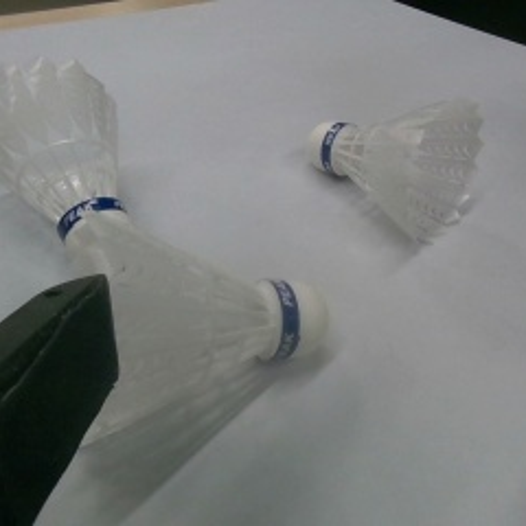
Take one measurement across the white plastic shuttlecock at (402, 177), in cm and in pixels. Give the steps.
True size ≈ 5.1 cm
Edge pixels: (392, 120), (413, 236)
Apparent size = √((413 - 392)² + (236 - 120)²) = 118 px
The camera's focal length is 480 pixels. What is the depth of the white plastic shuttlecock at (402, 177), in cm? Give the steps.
Distance from the camera = focal length × true size / apparent size = 480 × 5.1 / 118 = 20.7 cm
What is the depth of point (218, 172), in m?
0.238
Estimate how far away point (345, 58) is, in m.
0.376
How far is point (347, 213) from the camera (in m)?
0.225
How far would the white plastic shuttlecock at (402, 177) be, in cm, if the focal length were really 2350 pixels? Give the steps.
Distance from the camera = focal length × true size / apparent size = 2350 × 5.1 / 118 = 101.6 cm
